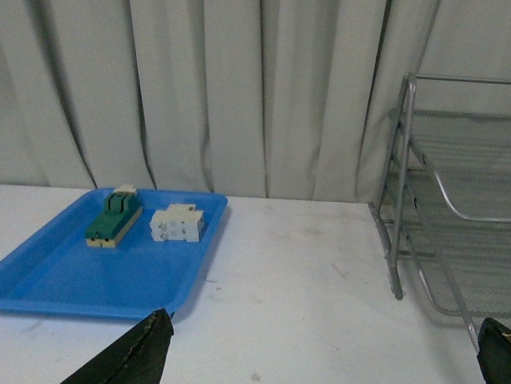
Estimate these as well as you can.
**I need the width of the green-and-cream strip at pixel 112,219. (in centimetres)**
5.4 centimetres

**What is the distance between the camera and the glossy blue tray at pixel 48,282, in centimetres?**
That's 52.1 centimetres.

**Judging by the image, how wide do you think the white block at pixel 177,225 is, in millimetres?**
Just about 82 millimetres.

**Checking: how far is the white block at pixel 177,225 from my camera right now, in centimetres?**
Estimated at 59.2 centimetres.

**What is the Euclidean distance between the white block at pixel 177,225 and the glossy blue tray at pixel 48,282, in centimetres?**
About 19.3 centimetres apart.

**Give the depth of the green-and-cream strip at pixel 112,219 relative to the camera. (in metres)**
Depth: 0.607 metres.

